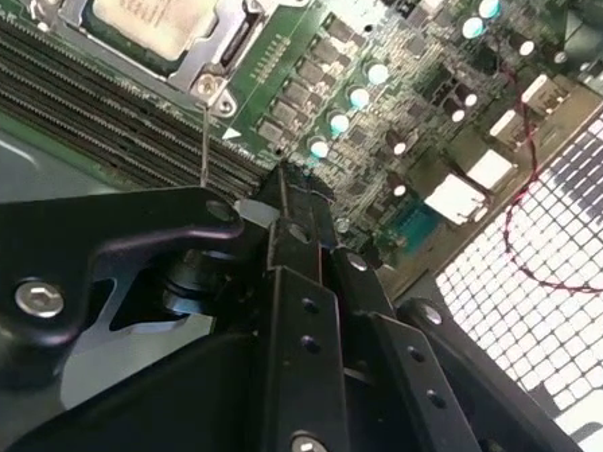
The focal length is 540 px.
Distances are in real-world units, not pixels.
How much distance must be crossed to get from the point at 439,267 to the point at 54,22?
19.5 cm

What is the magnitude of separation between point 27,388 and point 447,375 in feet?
0.251

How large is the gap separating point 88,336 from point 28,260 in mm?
21

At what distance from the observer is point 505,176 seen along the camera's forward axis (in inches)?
9.23

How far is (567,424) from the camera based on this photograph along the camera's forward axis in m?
0.157

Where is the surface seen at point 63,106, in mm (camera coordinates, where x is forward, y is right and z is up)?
(224, -103, 52)

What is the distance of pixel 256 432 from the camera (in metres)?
0.065

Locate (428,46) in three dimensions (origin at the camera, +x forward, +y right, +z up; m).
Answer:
(0.229, 0.053, 0.076)

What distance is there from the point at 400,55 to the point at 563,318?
121 mm

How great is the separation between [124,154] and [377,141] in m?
0.116

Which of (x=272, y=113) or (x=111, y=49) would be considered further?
(x=272, y=113)

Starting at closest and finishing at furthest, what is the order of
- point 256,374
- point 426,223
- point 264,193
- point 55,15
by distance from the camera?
point 256,374 < point 264,193 < point 55,15 < point 426,223

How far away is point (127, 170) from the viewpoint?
9.58 inches

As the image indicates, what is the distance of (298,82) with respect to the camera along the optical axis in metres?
0.228

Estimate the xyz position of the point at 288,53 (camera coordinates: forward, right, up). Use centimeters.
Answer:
(22.4, -0.6, 7.3)

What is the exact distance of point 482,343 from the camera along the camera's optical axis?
21.0cm

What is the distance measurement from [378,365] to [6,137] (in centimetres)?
20.6

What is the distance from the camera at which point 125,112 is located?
0.229 meters

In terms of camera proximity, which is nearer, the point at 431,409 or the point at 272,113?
the point at 431,409

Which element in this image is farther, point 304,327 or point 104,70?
point 104,70

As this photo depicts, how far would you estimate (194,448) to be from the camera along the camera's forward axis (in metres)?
0.064

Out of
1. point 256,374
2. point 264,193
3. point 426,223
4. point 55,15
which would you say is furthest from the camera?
point 426,223

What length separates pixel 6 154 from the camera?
221 mm
